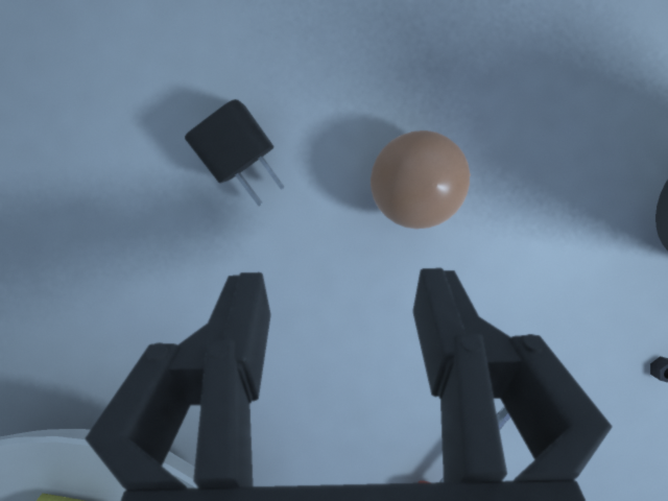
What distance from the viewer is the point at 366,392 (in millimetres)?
215

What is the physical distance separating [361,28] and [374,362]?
17.0 cm

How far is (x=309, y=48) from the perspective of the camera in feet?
0.55

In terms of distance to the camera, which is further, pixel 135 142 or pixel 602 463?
pixel 602 463

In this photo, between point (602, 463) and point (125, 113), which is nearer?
point (125, 113)

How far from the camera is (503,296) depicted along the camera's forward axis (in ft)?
0.67

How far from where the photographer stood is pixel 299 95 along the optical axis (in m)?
0.17

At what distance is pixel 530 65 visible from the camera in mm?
176

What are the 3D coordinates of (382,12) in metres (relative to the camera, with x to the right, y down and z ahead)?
(0.022, -0.107, 0.166)

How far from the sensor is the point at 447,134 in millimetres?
181

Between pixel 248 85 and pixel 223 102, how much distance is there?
1.4 centimetres

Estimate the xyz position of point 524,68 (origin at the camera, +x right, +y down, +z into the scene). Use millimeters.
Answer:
(91, -87, 176)

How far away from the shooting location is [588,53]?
176mm

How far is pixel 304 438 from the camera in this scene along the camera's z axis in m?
0.22

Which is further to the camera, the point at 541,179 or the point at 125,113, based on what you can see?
the point at 541,179

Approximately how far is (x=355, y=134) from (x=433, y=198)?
2.22 inches

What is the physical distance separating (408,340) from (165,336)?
0.436 ft
